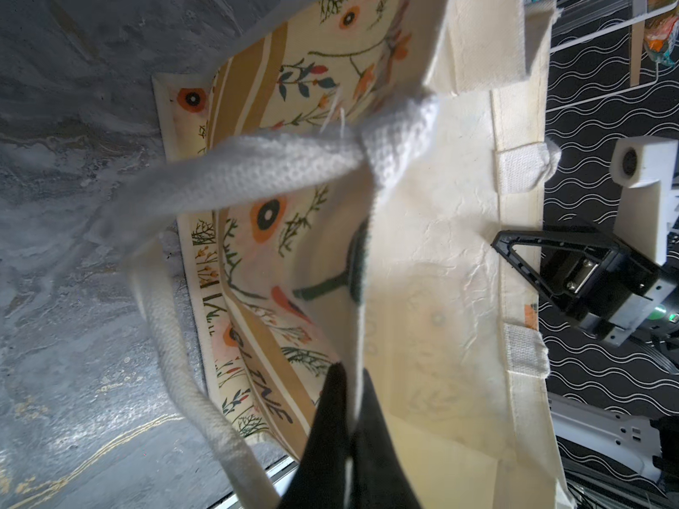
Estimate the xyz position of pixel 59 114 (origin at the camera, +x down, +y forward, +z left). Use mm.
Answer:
(-105, 238, 223)

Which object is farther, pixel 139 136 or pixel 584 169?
pixel 584 169

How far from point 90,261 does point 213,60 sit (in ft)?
0.754

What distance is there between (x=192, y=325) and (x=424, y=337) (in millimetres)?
223

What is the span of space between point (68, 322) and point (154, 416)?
0.335 ft

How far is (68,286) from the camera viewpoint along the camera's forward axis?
23.8 cm

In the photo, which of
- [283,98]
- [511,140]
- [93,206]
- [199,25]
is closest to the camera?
[283,98]

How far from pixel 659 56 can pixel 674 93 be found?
0.278ft

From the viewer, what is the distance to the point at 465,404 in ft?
0.839

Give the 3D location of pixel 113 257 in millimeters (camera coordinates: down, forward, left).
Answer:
(2, 256, 192)

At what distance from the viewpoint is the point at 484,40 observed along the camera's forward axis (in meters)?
0.139

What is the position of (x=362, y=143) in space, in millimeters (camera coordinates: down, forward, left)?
(-21, 56, -5)

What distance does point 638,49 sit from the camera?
0.572 metres

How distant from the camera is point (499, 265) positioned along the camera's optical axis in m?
0.262

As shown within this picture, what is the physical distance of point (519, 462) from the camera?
22.7 cm

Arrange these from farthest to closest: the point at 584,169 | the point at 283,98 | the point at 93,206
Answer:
the point at 584,169, the point at 93,206, the point at 283,98

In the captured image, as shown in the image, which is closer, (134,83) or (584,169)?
(134,83)

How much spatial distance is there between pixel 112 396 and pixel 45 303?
8.5 centimetres

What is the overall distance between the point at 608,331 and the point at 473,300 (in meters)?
0.100

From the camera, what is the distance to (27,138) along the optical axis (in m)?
0.227

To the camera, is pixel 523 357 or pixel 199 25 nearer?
pixel 523 357

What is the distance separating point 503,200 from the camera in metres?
0.245

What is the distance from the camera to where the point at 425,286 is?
268 millimetres
